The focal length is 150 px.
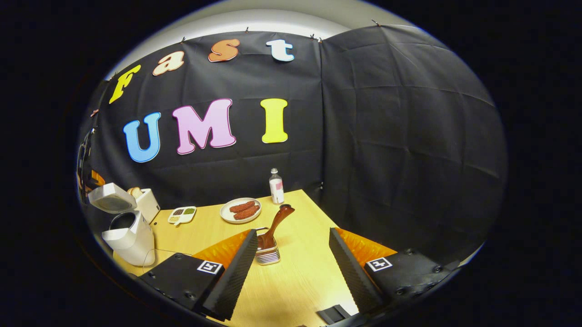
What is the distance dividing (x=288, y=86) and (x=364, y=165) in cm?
80.8

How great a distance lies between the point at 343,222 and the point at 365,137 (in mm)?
751

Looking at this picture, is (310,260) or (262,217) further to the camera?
(262,217)

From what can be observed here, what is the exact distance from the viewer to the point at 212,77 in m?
0.649

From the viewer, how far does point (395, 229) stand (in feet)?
2.128

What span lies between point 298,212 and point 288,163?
46.4 cm

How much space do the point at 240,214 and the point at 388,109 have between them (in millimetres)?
984

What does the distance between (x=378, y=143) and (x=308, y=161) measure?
530 millimetres

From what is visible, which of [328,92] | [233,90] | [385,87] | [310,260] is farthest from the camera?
[328,92]

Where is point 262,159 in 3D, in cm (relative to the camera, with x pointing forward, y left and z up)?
(92.3, 18.9, 5.5)

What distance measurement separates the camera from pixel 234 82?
2.393 feet

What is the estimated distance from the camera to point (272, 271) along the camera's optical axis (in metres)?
0.314

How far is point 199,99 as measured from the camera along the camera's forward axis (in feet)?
2.153

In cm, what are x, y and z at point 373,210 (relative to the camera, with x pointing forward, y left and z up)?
(80.1, -52.7, -31.1)

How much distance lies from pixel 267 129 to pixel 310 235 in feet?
2.400

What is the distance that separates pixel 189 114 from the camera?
2.131 ft

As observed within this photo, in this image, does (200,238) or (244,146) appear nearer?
(200,238)

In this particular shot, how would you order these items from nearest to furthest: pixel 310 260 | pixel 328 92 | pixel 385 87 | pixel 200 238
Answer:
pixel 310 260 < pixel 200 238 < pixel 385 87 < pixel 328 92

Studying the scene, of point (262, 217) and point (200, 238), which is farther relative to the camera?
point (262, 217)

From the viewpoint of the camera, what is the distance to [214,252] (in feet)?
0.276

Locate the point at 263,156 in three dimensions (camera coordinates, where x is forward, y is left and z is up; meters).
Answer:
(0.926, 0.181, 0.075)

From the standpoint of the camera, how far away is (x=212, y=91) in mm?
681

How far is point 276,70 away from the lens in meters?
0.838
